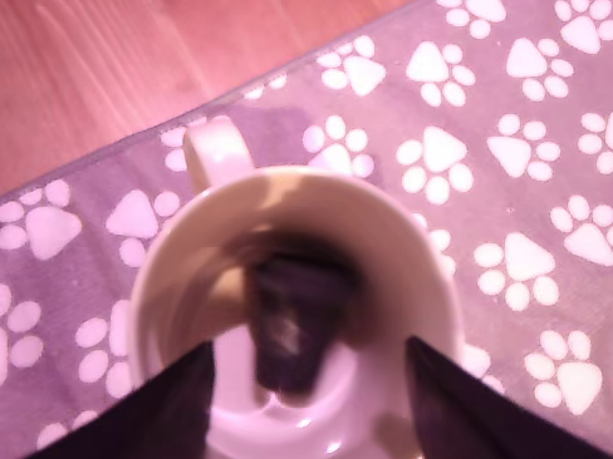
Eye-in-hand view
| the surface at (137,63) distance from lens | 236 millimetres |
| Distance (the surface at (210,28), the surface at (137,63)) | 36 millimetres |
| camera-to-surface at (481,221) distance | 239 millimetres |
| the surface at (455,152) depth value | 245 millimetres |
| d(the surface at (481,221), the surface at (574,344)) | 60 millimetres |
